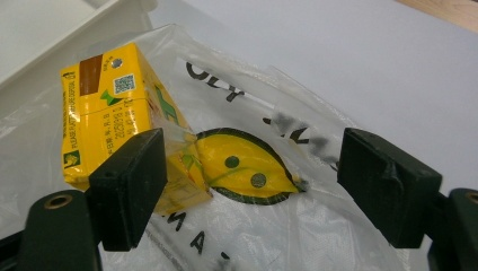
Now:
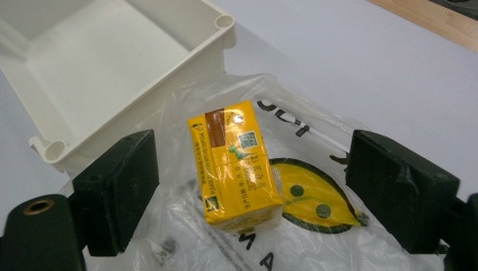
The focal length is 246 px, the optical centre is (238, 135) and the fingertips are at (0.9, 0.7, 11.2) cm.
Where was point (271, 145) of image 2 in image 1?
[205, 115]
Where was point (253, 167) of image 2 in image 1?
[124, 113]
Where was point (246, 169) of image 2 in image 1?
[116, 115]
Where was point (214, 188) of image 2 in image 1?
[76, 140]
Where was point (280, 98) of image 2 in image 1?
[194, 55]
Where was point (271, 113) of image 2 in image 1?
[203, 81]
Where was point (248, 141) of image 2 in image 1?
[124, 85]
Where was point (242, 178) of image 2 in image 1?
[110, 126]
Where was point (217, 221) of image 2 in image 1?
[78, 181]
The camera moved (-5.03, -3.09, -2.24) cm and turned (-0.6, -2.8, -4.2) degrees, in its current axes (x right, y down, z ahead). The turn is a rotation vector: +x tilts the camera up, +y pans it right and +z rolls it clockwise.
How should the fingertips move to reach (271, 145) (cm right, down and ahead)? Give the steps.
In image 1: (205, 115)
Lens distortion: small
Without the rotation = (205, 115) rotated by (0.6, 2.8, 4.2) degrees = (219, 111)
Shift in x = 219 - 271 = -52 px
Pixels from centre = 219 - 238 = -19 px
Depth = (focal length * move right - pixels from centre * move ahead) / shift = (246 * (-5.03) - (-19) * (-2.24)) / (-52) = (-1237.38 - 42.56) / (-52) = -1279.94 / (-52) = 24.6 cm
Right of the camera = (x - centre x) * depth / focal length = (271 - 238) * 24.6 / 246 = 3.3 cm
Down from the camera = (y - centre y) * depth / focal length = (145 - 135) * 24.6 / 246 = 1.0 cm
Offset = (right, down, depth) - fingertips = (3.3, 1.0, 24.6) - (0.9, 0.7, 11.2) = (2.4, 0.3, 13.4) cm
If I closed now, would that point be between the fingertips? no
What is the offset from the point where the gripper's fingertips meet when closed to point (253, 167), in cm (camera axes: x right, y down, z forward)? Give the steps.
In image 1: (124, 113)
Lens distortion: small
Without the rotation = (124, 113) rotated by (0.6, 2.8, 4.2) degrees = (140, 103)
Shift in x = 140 - 253 = -113 px
Pixels from centre = 140 - 238 = -98 px
Depth = (focal length * move right - pixels from centre * move ahead) / shift = (246 * (-5.03) - (-98) * (-2.24)) / (-113) = (-1237.38 - 219.52) / (-113) = -1456.9 / (-113) = 12.9 cm
Right of the camera = (x - centre x) * depth / focal length = (253 - 238) * 12.9 / 246 = 0.8 cm
Down from the camera = (y - centre y) * depth / focal length = (167 - 135) * 12.9 / 246 = 1.7 cm
Offset = (right, down, depth) - fingertips = (0.8, 1.7, 12.9) - (0.9, 0.7, 11.2) = (-0.1, 1.0, 1.7) cm
If I closed now, would that point be between the fingertips? maybe
